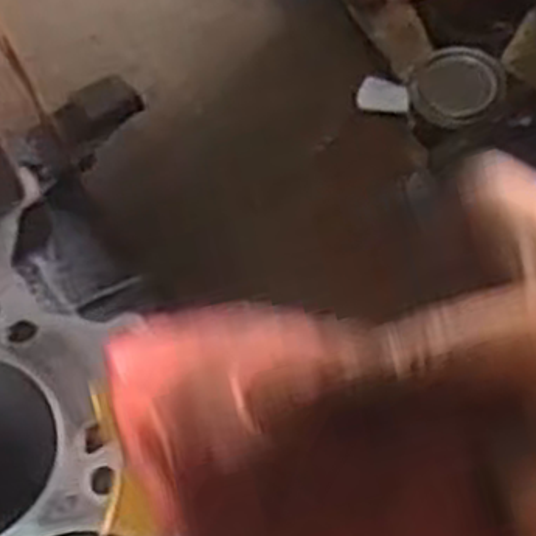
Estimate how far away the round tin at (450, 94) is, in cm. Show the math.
Opposite edges: (406, 89), (506, 89)
Physical size ~ 7.2 cm
Apparent size = 506 - 406 = 100 px
Focal length ~ 1160 px
Distance from the camera = focal length * physical size / apparent size = 1160 * 7.2 / 100 = 83.5 cm
